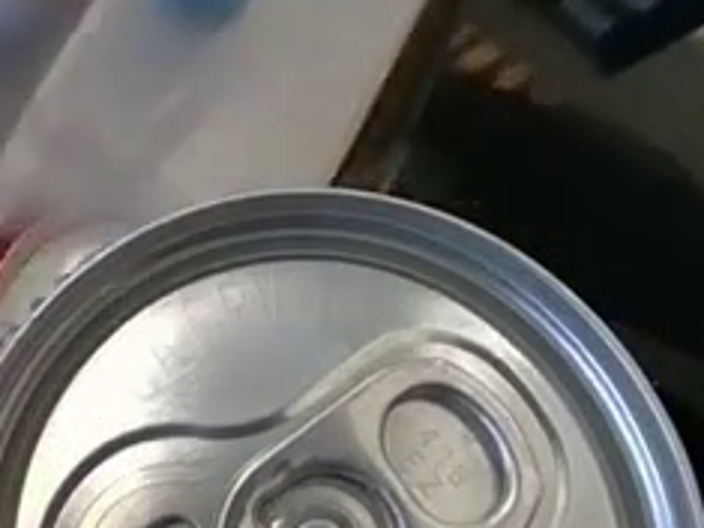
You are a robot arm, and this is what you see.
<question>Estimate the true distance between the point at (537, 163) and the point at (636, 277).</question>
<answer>about 92 mm</answer>
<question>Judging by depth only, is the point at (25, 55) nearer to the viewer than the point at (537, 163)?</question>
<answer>yep</answer>
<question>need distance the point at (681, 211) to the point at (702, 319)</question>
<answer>about 81 mm</answer>
